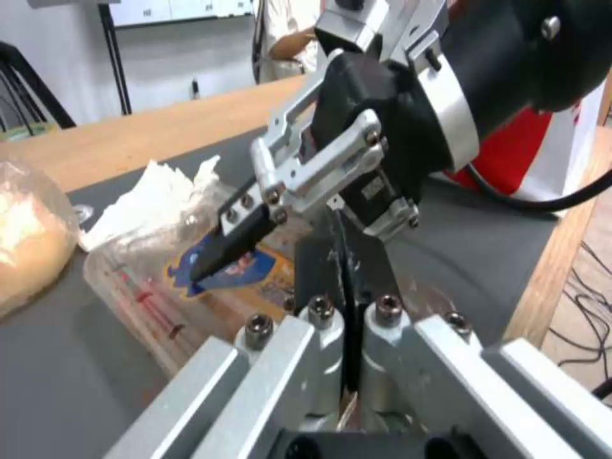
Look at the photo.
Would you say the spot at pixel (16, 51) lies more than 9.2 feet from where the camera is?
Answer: no
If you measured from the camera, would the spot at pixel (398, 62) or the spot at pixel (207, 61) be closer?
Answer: spot at pixel (398, 62)
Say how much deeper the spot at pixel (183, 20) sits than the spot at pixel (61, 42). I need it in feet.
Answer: 1.2
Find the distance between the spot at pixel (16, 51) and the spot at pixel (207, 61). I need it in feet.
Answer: 4.9
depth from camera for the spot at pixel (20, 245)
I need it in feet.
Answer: 0.6
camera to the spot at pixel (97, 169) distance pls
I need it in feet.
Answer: 1.3
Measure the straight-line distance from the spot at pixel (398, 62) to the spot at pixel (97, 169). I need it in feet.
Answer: 1.3
